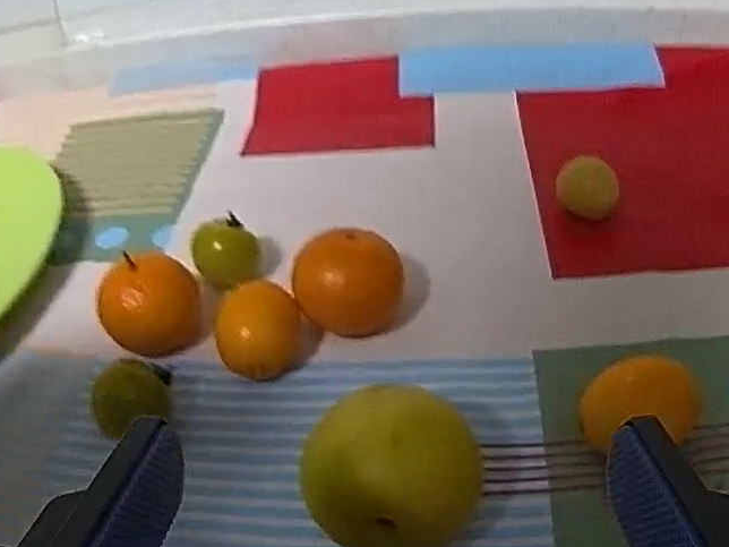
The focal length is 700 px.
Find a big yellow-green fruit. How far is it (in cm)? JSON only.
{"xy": [392, 471], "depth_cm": 16.8}
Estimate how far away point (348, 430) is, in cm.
17.8
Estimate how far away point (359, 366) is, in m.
0.251
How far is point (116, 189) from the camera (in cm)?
36.1
